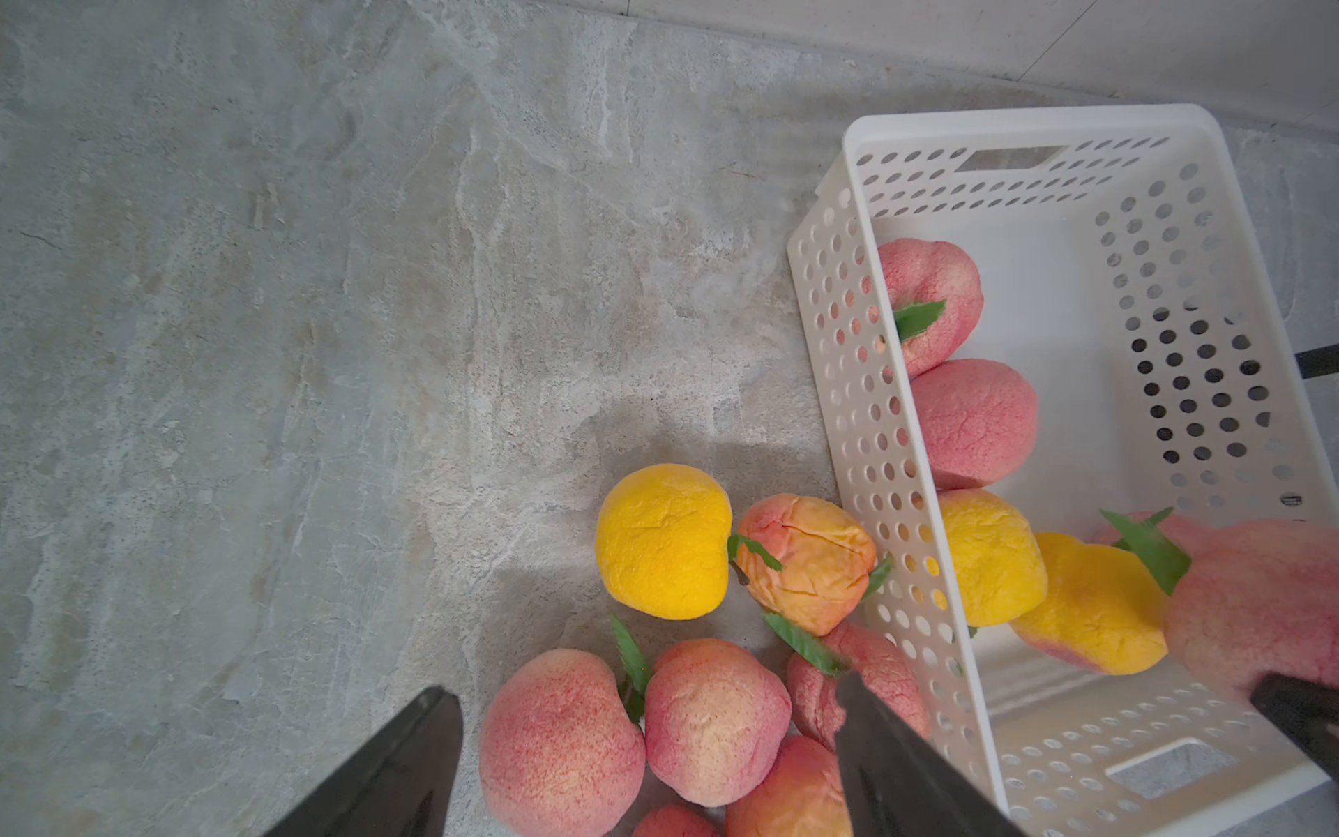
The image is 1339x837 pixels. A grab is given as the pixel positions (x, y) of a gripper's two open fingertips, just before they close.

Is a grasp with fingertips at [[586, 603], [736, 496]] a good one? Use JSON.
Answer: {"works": true}

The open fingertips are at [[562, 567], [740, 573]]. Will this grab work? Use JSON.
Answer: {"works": false, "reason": "blocked"}

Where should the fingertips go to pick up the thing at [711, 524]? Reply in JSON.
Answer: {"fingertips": [[633, 631], [679, 443]]}

